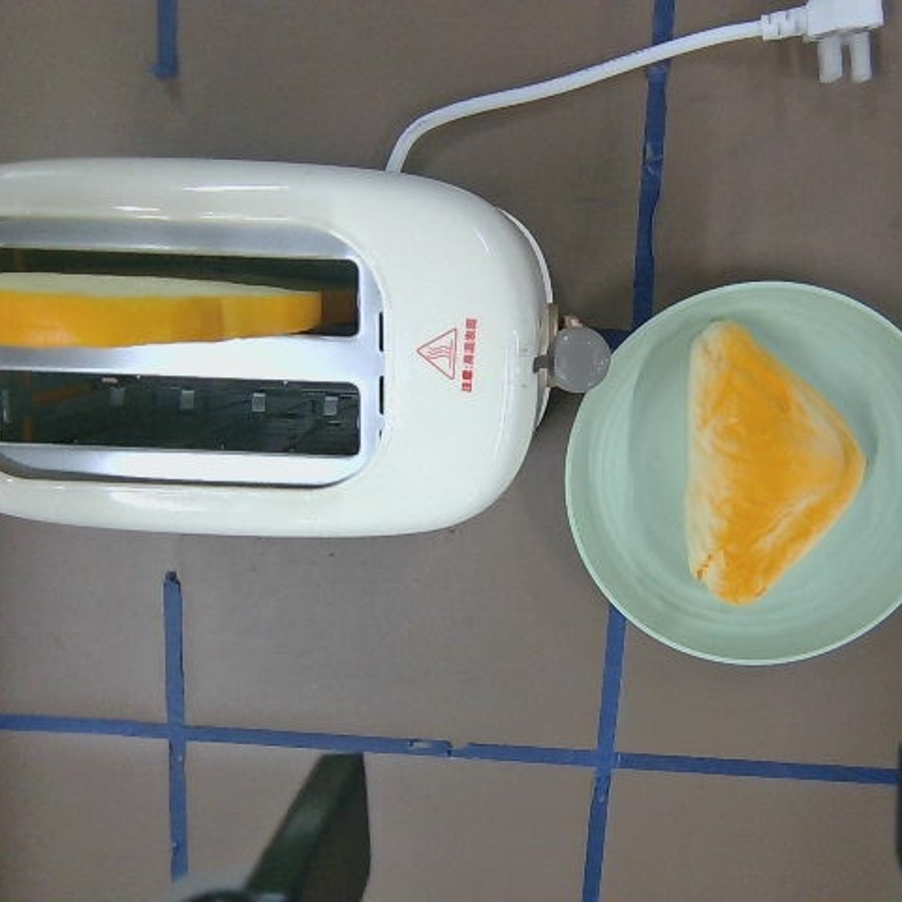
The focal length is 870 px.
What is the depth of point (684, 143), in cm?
43.5
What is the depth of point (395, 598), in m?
0.48
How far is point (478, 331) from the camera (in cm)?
29.4
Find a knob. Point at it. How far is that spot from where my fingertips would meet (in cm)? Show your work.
Where the fingertips would meet: pixel (626, 765), depth ≈ 16.0 cm
Knob: pixel (581, 350), depth ≈ 32.1 cm
Ahead = object depth - fingertip depth = 32.1 - 16.0 = 16.1 cm
Right of the fingertips ≈ -0.5 cm
Down from the fingertips ≈ -9.5 cm
Total distance = sqrt(ahead^2 + right^2 + down^2) = sqrt(16.1^2 + (-0.5)^2 + (-9.5)^2) = 18.7 cm
